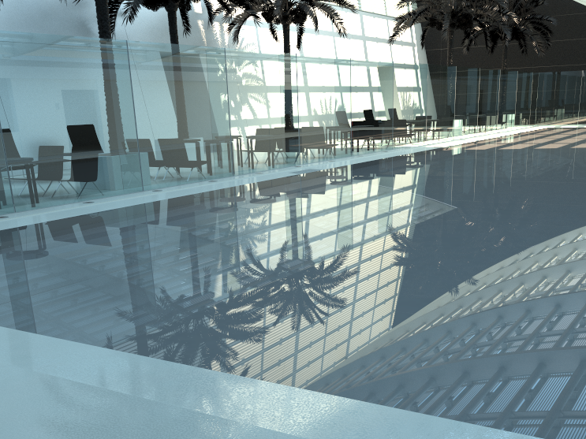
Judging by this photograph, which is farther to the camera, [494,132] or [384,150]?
[494,132]

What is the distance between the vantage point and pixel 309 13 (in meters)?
24.0

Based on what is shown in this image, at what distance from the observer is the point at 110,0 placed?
21.0m

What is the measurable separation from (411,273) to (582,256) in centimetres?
183

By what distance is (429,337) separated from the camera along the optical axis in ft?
14.9

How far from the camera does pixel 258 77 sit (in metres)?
16.5

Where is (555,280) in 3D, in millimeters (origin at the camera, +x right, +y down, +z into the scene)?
(2277, 525, 5914)

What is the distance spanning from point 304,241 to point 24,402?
4.83 m

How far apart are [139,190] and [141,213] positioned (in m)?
2.66

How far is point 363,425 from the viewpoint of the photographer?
3.25 meters

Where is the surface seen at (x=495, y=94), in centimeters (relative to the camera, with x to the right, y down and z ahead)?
(897, -544, 3172)

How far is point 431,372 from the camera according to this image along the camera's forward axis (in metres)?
3.94

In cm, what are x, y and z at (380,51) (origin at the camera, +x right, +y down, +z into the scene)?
(448, -839, 3711)

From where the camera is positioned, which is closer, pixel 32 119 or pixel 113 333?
pixel 113 333

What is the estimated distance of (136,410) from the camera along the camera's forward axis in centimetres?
347

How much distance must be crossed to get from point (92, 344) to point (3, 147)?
23.7ft

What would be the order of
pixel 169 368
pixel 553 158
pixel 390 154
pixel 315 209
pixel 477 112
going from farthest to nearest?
pixel 477 112
pixel 390 154
pixel 553 158
pixel 315 209
pixel 169 368

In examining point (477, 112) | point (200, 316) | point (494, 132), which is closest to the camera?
point (200, 316)

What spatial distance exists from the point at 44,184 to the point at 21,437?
29.4ft

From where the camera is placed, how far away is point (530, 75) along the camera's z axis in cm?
3632

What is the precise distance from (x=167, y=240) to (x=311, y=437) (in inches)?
224

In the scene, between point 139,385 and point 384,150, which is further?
point 384,150

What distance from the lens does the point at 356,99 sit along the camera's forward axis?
812 inches
